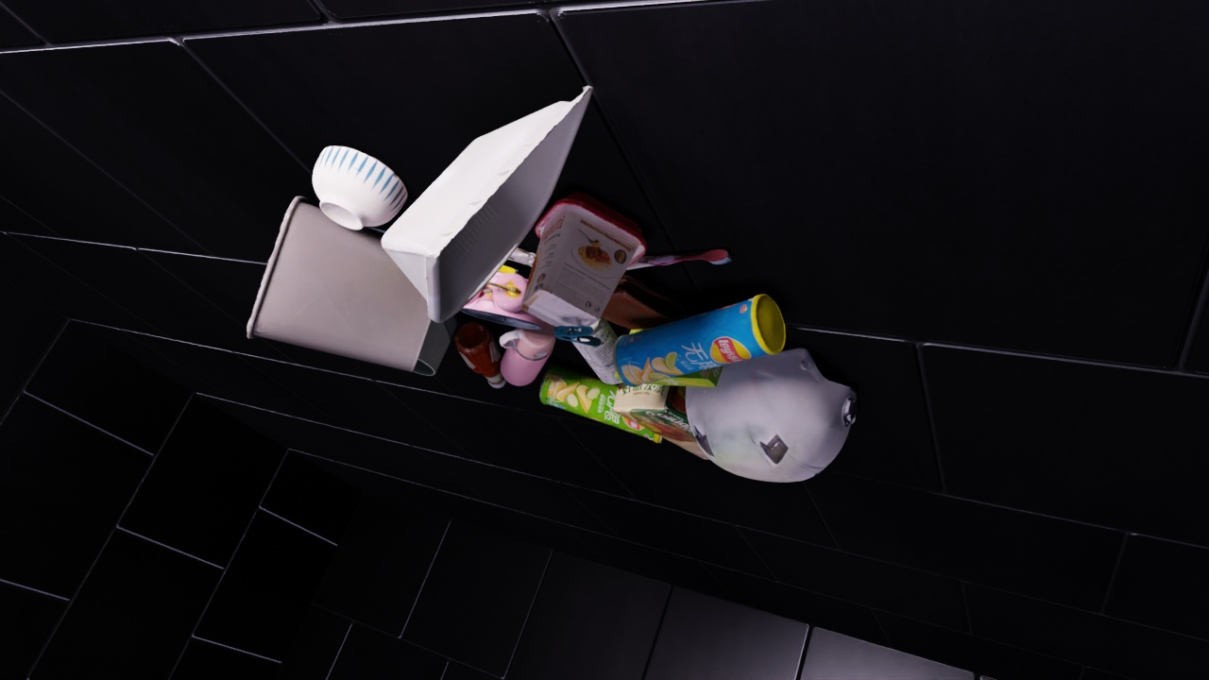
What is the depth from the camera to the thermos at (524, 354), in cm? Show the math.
Edges: (526, 329), (526, 386)
Real size across the line of sight ~ 8.8 cm
Apparent size = 386 - 329 = 57 px
Focal length ~ 870 px
Distance = focal length * real size / apparent size = 870 * 8.8 / 57 = 134.3 cm
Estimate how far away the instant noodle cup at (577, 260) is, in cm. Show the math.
Edges: (611, 209), (537, 318)
Real size across the line of sight ~ 14.9 cm
Apparent size = sqrt((611 - 537)**2 + (318 - 209)**2) = 132 px
Distance = focal length * real size / apparent size = 870 * 14.9 / 132 = 98.2 cm
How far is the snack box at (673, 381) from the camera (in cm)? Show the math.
Edges: (619, 336), (713, 386)
Real size across the line of sight ~ 14.2 cm
Apparent size = sqrt((713 - 619)**2 + (386 - 336)**2) = 106 px
Distance = focal length * real size / apparent size = 870 * 14.2 / 106 = 116.5 cm
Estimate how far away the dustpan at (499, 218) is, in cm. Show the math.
Edges: (592, 87), (407, 278)
Real size across the line of sight ~ 26.7 cm
Apparent size = sqrt((592 - 407)**2 + (278 - 87)**2) = 266 px
Distance = focal length * real size / apparent size = 870 * 26.7 / 266 = 87.3 cm
